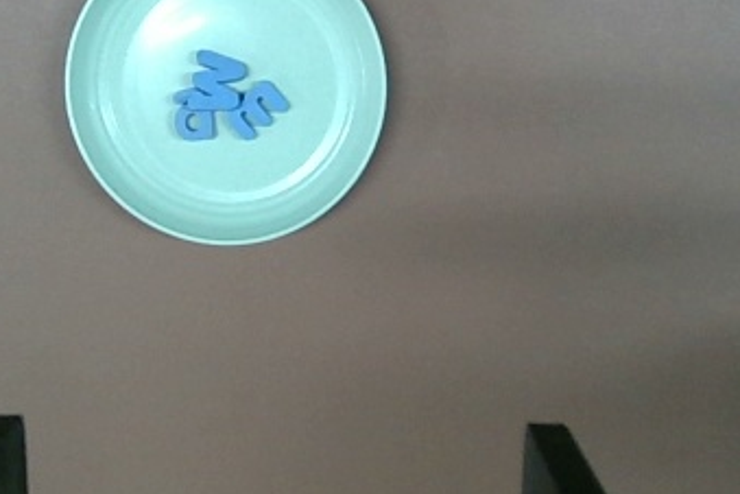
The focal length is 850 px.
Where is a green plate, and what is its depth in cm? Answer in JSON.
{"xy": [223, 156], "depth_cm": 55.5}
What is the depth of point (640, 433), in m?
0.606
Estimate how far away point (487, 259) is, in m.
0.580
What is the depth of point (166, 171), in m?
0.553
